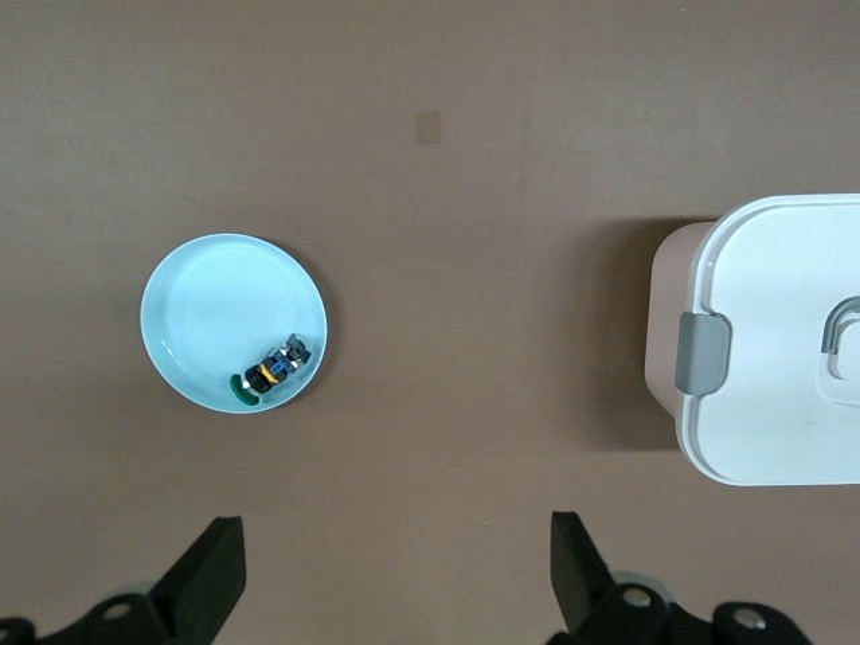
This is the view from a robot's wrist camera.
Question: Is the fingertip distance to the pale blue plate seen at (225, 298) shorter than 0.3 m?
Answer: no

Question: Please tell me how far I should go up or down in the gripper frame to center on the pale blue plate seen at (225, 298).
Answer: up: 0.060 m

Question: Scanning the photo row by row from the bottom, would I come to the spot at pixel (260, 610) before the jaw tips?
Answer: yes

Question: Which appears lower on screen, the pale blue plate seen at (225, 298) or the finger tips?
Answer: the finger tips

